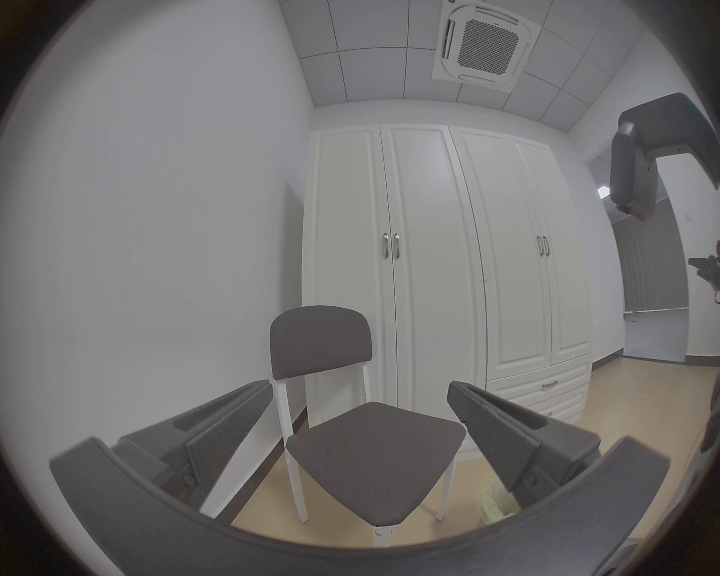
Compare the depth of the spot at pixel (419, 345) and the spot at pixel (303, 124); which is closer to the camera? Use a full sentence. Between the spot at pixel (303, 124) and the spot at pixel (419, 345), the nearer to the camera turns out to be the spot at pixel (419, 345).
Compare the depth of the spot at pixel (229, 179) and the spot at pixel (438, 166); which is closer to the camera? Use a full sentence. Between the spot at pixel (438, 166) and the spot at pixel (229, 179), the nearer to the camera turns out to be the spot at pixel (229, 179).
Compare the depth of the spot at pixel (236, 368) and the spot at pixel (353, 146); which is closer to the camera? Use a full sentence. Between the spot at pixel (353, 146) and the spot at pixel (236, 368), the nearer to the camera turns out to be the spot at pixel (236, 368).
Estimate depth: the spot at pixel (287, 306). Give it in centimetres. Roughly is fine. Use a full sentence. From the viewpoint of this photo, the spot at pixel (287, 306) is 114 centimetres away.
